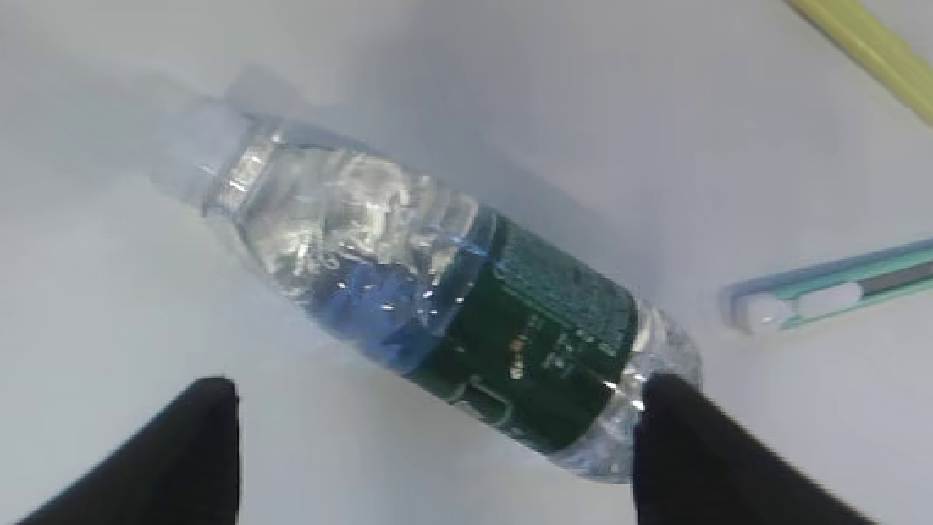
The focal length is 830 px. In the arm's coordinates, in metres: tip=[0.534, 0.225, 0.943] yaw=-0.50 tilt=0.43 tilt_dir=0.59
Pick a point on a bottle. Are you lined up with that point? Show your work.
Bottle: at (410, 270)
Spot straight below the gripper: (343, 329)
Error right in the picture ~ 0.019 m
Error up in the picture ~ 0.017 m
Picture right, in the arm's axes = (cos(yaw), sin(yaw)) = (cos(-0.50), sin(-0.50)) = (0.878, -0.479)
Picture up, in the arm's axes = (-sin(yaw), cos(yaw)) = (0.479, 0.878)
Move = error right * picture right + error up * picture up = 0.019 * (0.878, -0.479) + 0.017 * (0.479, 0.878) = (0.025, 0.006) m
Goal = tip + move = (0.534, 0.225) + (0.025, 0.006) = (0.559, 0.231) m
Length of the move = sqrt(0.025**2 + 0.006**2) = 0.026 m
Lined up (within 0.02 m)? 0.026 >= 0.02, so no
